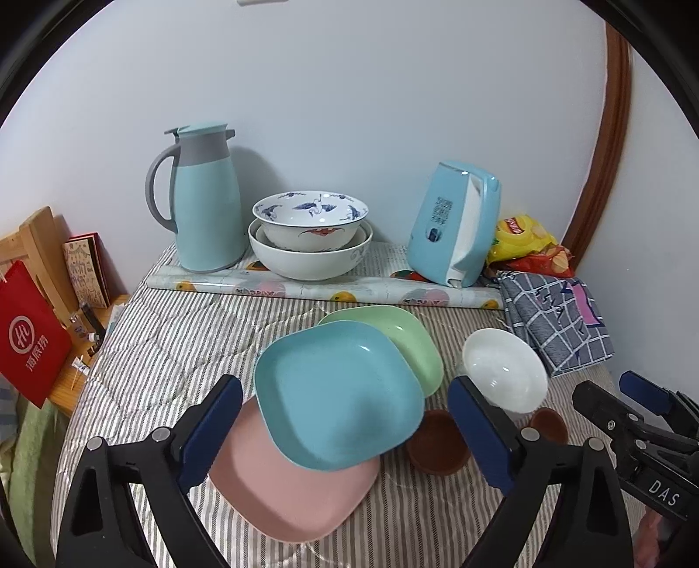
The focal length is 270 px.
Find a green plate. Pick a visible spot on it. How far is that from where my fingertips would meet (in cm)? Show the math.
Where the fingertips would meet: at (344, 374), depth ≈ 13.1 cm
Green plate: at (406, 337), depth ≈ 34.9 cm
Forward = object depth − fingertip depth = 34.9 − 13.1 = 21.8 cm
Right of the fingertips ≈ 8.2 cm
Down from the fingertips ≈ 0.9 cm
Straight-line distance = √(forward² + right² + down²) = √(21.8² + 8.2² + 0.9²) = 23.3 cm
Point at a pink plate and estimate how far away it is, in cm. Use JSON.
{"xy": [288, 494], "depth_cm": 19.8}
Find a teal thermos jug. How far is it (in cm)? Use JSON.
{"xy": [205, 200], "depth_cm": 34.0}
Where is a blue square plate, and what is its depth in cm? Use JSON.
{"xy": [336, 393], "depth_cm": 25.1}
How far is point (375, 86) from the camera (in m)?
0.348
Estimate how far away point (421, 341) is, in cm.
33.1
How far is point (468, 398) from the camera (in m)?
0.088
